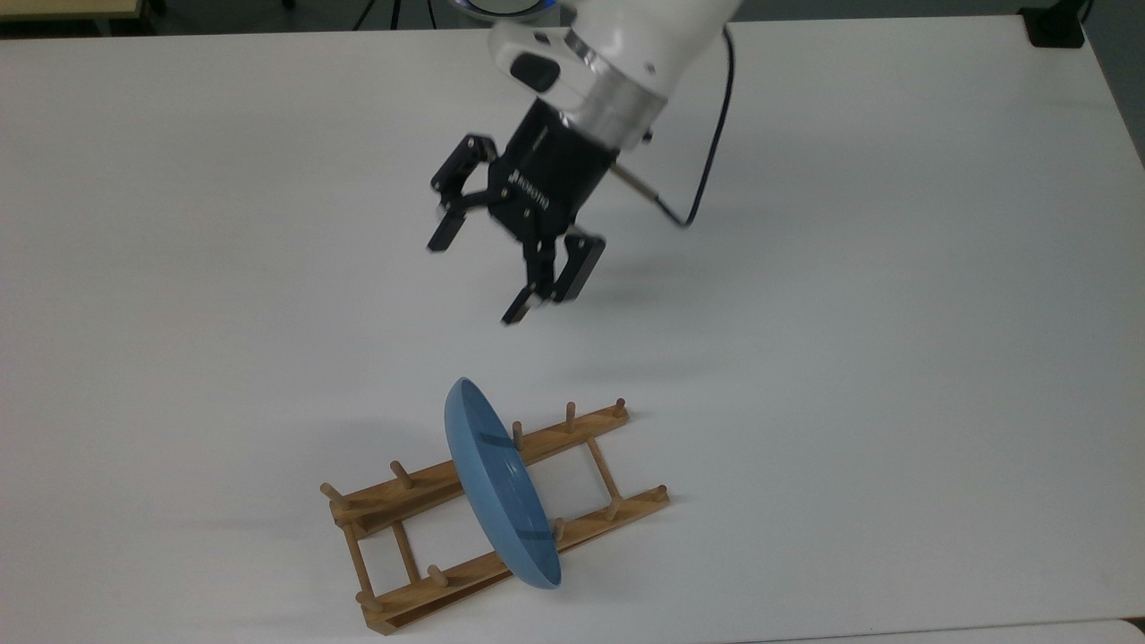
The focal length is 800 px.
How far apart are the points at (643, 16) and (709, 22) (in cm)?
4.5
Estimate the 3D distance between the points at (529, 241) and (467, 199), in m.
0.065
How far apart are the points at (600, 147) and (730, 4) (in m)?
0.135
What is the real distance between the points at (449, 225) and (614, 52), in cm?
20.6
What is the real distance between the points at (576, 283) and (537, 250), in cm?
4.1
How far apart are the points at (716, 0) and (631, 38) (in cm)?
5.9
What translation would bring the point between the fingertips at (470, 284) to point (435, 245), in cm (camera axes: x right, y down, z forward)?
-3.0, -3.3, 0.2
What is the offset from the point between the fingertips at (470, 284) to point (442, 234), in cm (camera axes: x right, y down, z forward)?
-2.4, -4.1, -0.1
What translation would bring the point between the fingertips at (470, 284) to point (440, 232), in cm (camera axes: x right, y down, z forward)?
-2.4, -4.3, -0.6
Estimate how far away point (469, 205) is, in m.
0.629
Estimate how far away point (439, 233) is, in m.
0.653
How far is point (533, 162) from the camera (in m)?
0.574
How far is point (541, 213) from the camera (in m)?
0.606
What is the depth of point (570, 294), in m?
0.626
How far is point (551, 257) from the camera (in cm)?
63.0
